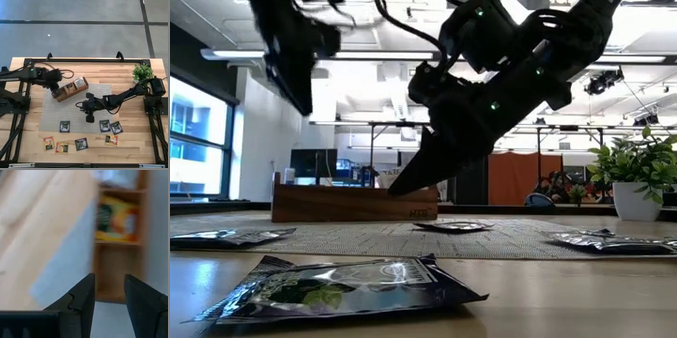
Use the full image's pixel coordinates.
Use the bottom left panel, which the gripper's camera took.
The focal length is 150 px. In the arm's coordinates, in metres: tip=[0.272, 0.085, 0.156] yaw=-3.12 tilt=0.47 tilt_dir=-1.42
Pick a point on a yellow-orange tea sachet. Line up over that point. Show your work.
Yellow-orange tea sachet: pixel (117, 221)
Going straight down, the gripper lands at: (110, 276)
Offset right in the image ≈ 0.011 m
Offset up in the image ≈ 0.084 m
Image right, in the arm's axes = (cos(yaw), sin(yaw)) = (cos(-3.12), sin(-3.12)) = (-1.000, -0.022)
Image up, in the arm's axes = (-sin(yaw), cos(yaw)) = (0.022, -1.000)
Move = offset right · image right + offset up · image up = 0.011 · (-1.000, -0.022) + 0.084 · (0.022, -1.000) = (-0.009, -0.084) m
Target = tip + move = (0.272, 0.085) + (-0.009, -0.084) = (0.263, 0.001) m
Distance to move = √((-0.009)² + (-0.084)²) = 0.084 m
Lined up before moving (within 0.02 m)? 0.084 ≥ 0.02, so no
